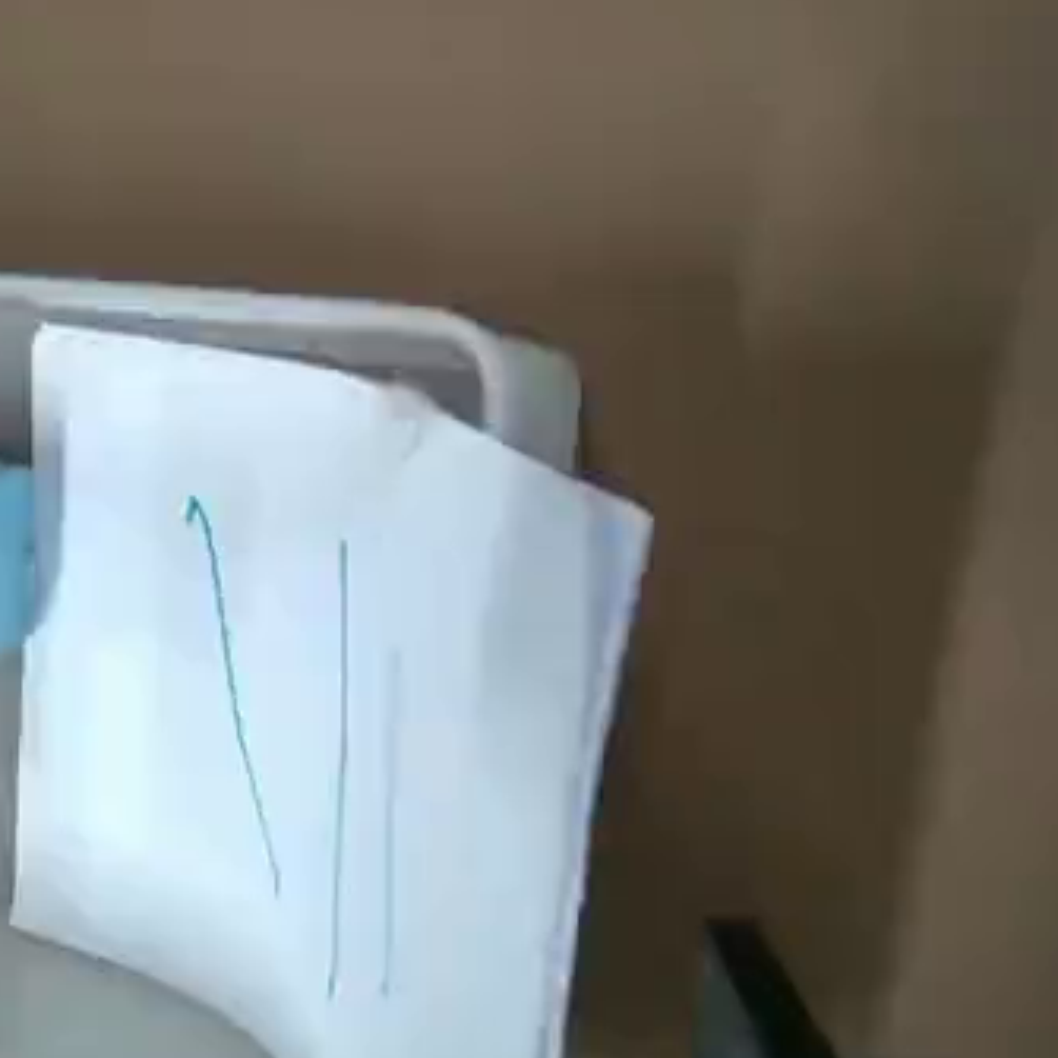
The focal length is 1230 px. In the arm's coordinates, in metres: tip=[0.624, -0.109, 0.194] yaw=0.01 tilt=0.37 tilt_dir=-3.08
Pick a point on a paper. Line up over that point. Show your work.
Paper: pixel (326, 645)
Spot straight below the gripper: (498, 776)
Error right in the picture ≈ -0.097 m
Error up in the picture ≈ -0.014 m (as if seen from straight overhead; perspective puts the point's pixel above the landing spot)
Picture right, in the arm's axes = (cos(yaw), sin(yaw)) = (cos(0.01), sin(0.01)) = (1.000, 0.010)
Picture up, in the arm's axes = (-sin(yaw), cos(yaw)) = (-0.010, 1.000)
Move = error right × picture right + error up × picture up = -0.097 × (1.000, 0.010) + (-0.014) × (-0.010, 1.000) = (-0.097, -0.015) m
Goal = tip + move = (0.624, -0.109) + (-0.097, -0.015) = (0.527, -0.124) m
Distance to move = √((-0.097)² + (-0.015)²) = 0.098 m
Lined up before the move (within 0.02 m)? 0.098 ≥ 0.02, so no
